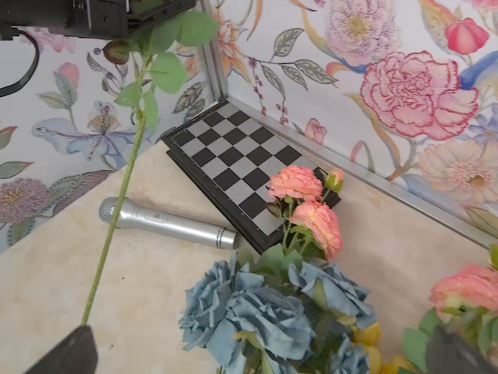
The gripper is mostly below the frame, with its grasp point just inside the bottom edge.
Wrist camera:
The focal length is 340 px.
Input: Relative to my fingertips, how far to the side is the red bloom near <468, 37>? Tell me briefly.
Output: From here, 9.2 inches right.
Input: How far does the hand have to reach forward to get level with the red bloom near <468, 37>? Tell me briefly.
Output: That'd be 13.5 inches.
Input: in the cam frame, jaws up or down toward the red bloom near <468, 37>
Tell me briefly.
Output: Up, toward the red bloom near <468, 37>.
